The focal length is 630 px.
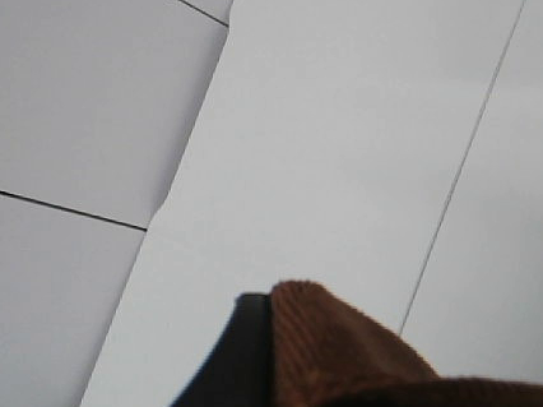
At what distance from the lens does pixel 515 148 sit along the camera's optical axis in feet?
2.089

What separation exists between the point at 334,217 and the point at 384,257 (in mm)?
99

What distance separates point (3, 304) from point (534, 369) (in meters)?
0.748

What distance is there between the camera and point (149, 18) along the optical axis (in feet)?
3.150

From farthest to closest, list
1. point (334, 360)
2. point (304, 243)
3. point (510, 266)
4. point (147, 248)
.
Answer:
point (147, 248) > point (304, 243) > point (510, 266) > point (334, 360)

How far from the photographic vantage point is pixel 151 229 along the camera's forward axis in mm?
1112

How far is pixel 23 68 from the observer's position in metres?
0.869

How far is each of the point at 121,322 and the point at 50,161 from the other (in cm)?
34.3

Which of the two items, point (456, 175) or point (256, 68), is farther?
point (256, 68)

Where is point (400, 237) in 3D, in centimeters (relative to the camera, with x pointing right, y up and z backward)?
(14.7, -3.9, -71.8)

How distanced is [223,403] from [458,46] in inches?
27.71

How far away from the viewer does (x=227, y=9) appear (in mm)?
1042

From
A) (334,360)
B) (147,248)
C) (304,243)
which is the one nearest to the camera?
(334,360)

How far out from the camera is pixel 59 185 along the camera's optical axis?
3.144 ft

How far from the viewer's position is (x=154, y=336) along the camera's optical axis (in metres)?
1.046

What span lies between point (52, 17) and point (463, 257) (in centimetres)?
63.2

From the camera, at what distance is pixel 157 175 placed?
41.76 inches

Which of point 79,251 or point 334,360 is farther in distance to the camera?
point 79,251

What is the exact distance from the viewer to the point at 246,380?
0.086 meters

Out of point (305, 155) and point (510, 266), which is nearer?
point (510, 266)

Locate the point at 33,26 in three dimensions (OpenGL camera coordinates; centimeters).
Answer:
(-32.7, 24.4, -86.0)

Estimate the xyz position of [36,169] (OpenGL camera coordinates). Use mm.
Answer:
(-345, 51, -927)

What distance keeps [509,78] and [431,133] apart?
0.103m
